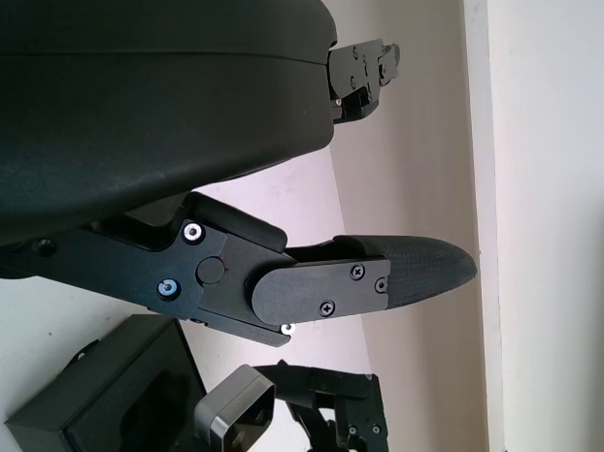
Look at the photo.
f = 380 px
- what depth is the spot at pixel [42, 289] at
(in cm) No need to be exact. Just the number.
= 19
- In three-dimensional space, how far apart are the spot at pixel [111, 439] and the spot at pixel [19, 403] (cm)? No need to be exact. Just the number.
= 5
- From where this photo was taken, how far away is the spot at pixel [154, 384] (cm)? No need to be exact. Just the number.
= 21
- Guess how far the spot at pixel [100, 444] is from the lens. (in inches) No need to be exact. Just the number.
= 7
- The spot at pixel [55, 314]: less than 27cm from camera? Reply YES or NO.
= YES.
